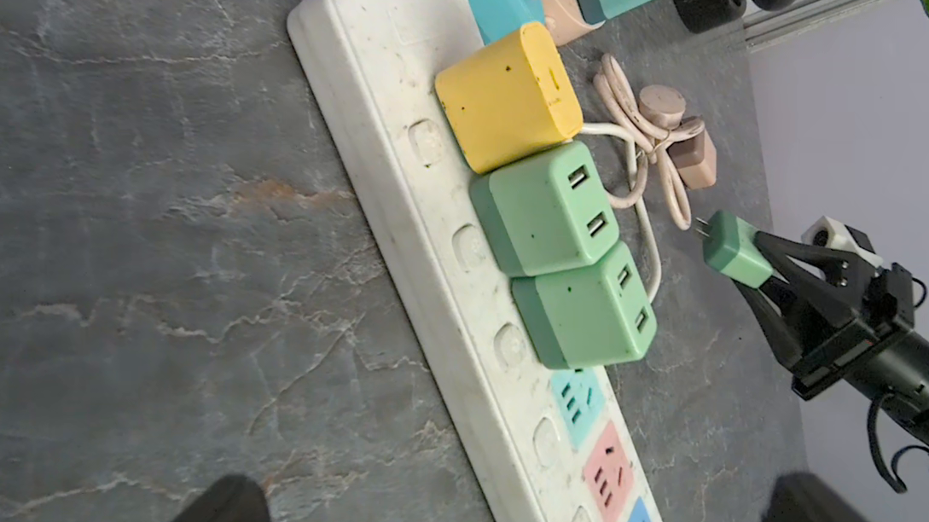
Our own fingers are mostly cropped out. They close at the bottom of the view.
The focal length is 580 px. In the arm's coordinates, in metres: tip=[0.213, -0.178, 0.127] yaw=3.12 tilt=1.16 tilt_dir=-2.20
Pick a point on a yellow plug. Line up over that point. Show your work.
Yellow plug: pixel (508, 95)
Where the gripper would land: (185, 477)
Offset right in the image ≈ 0.060 m
Offset up in the image ≈ 0.115 m
Image right, in the arm's axes = (cos(yaw), sin(yaw)) = (cos(3.12), sin(3.12)) = (-1.000, 0.022)
Image up, in the arm's axes = (-sin(yaw), cos(yaw)) = (-0.022, -1.000)
Move = offset right × image right + offset up × image up = 0.060 × (-1.000, 0.022) + 0.115 × (-0.022, -1.000) = (-0.063, -0.114) m
Target = tip + move = (0.213, -0.178) + (-0.063, -0.114) = (0.150, -0.292) m
Length of the move = √((-0.063)² + (-0.114)²) = 0.130 m
Already lined up (within 0.02 m)? 0.130 ≥ 0.02, so no
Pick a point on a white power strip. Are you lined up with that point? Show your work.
White power strip: pixel (377, 31)
Where the gripper would land: (185, 477)
Offset right in the image ≈ 0.025 m
Offset up in the image ≈ 0.138 m
Image right, in the arm's axes = (cos(yaw), sin(yaw)) = (cos(3.12), sin(3.12)) = (-1.000, 0.022)
Image up, in the arm's axes = (-sin(yaw), cos(yaw)) = (-0.022, -1.000)
Move = offset right × image right + offset up × image up = 0.025 × (-1.000, 0.022) + 0.138 × (-0.022, -1.000) = (-0.028, -0.137) m
Target = tip + move = (0.213, -0.178) + (-0.028, -0.137) = (0.185, -0.315) m
Length of the move = √((-0.028)² + (-0.137)²) = 0.140 m
Lined up (within 0.02 m)? 0.140 ≥ 0.02, so no
